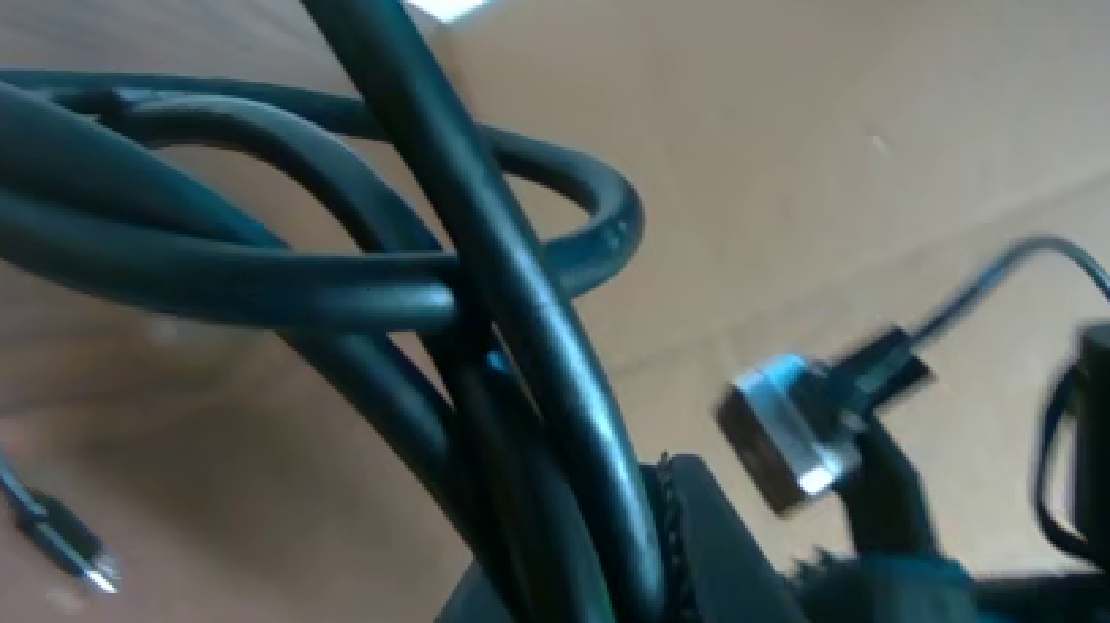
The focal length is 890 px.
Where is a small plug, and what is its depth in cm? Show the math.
Location: (63, 540)
Endpoints: (37, 512), (116, 590)
Apparent span = sqrt((116 - 37)**2 + (590 - 512)**2) = 111 px
Real span ~ 4.2 cm
Distance = focal length * real span / apparent span = 890 * 4.2 / 111 = 33.7 cm
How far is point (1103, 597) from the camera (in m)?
0.239
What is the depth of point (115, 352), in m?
0.375
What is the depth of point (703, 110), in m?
0.898
